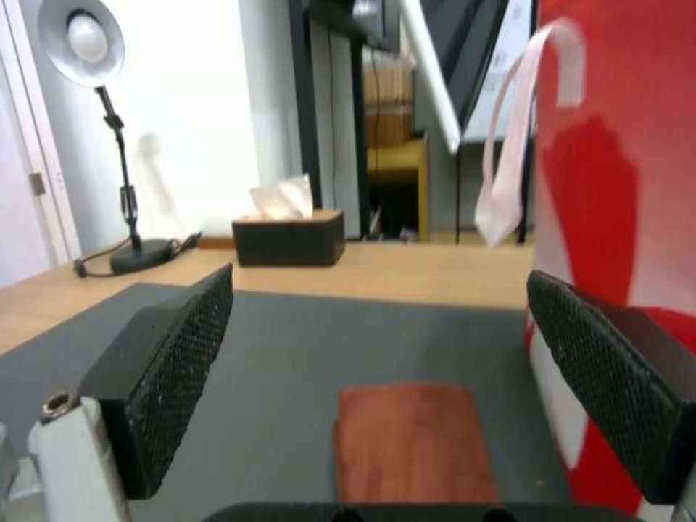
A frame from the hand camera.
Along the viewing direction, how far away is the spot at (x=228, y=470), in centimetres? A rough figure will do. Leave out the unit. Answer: 32
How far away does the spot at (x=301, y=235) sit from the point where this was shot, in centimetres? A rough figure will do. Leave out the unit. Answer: 74
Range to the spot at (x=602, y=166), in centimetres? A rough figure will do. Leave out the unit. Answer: 19
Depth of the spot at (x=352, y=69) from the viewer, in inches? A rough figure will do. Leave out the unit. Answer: 49
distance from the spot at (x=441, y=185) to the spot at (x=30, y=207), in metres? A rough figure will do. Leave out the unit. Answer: 2.42
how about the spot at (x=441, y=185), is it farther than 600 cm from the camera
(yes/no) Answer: No
